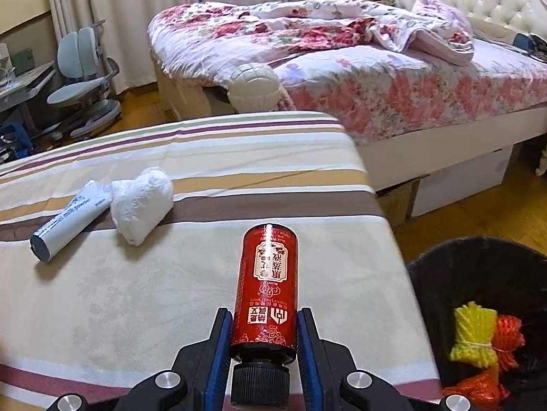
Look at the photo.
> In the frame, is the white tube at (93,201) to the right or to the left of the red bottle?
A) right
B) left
B) left
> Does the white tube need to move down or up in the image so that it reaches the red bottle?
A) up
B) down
B) down
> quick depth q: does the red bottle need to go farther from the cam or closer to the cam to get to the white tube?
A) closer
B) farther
B) farther
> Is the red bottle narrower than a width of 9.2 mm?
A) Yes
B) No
B) No
